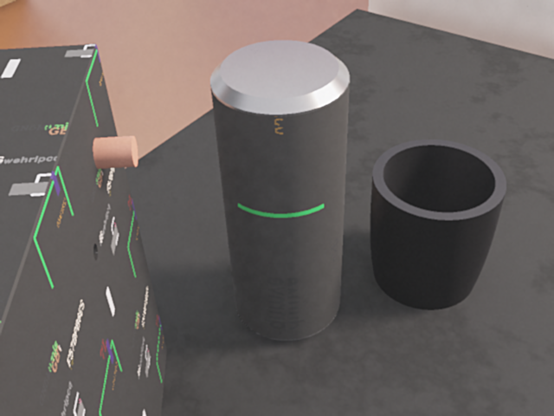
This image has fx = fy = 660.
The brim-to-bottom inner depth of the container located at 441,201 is 56 millimeters.
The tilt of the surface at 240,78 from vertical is 90°.
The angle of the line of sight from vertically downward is 50°.
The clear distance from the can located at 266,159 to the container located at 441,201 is 18 millimeters.
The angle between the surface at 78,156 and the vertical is 0°.
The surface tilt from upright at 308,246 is 0°.
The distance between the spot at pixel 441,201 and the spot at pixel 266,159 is 138 millimeters.
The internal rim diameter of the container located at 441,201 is 52 millimeters.
